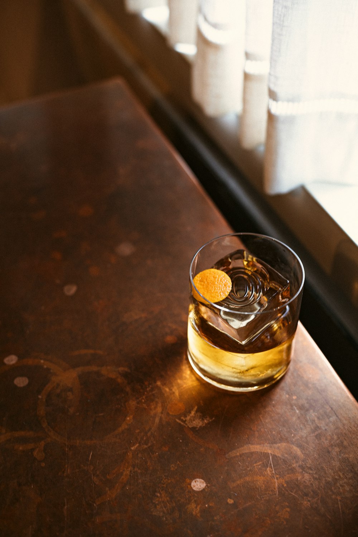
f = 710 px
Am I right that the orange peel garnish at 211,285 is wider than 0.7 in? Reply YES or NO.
YES
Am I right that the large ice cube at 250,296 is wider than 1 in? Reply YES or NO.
YES
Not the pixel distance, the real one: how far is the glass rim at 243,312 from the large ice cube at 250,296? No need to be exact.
2 in
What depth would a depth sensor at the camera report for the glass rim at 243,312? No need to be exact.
20 in
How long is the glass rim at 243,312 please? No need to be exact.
3 in
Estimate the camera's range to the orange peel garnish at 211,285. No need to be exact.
21 in
